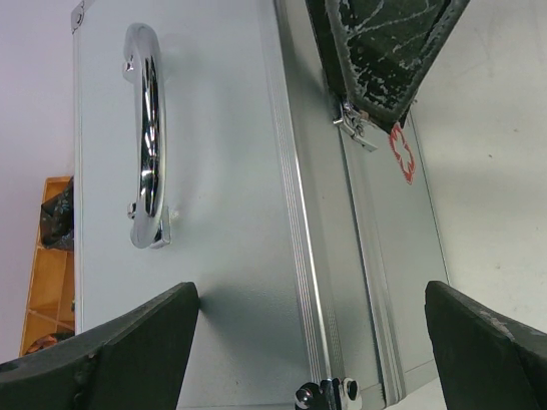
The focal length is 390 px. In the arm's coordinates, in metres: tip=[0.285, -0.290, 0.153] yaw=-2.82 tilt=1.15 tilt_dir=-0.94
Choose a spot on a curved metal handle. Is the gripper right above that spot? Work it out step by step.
Curved metal handle: at (142, 54)
Spot straight below the gripper: (310, 290)
Gap right in the image ≈ -0.056 m
Gap up in the image ≈ 0.099 m
Image right, in the arm's axes = (cos(yaw), sin(yaw)) = (cos(-2.82), sin(-2.82)) = (-0.949, -0.316)
Image up, in the arm's axes = (-sin(yaw), cos(yaw)) = (0.316, -0.949)
Move = gap right * image right + gap up * image up = -0.056 * (-0.949, -0.316) + 0.099 * (0.316, -0.949) = (0.084, -0.076) m
Target = tip + move = (0.285, -0.290) + (0.084, -0.076) = (0.369, -0.366) m
Length of the move = sqrt(0.084^2 + (-0.076)^2) = 0.113 m
Lined up (within 0.02 m)? 0.113 >= 0.02, so no
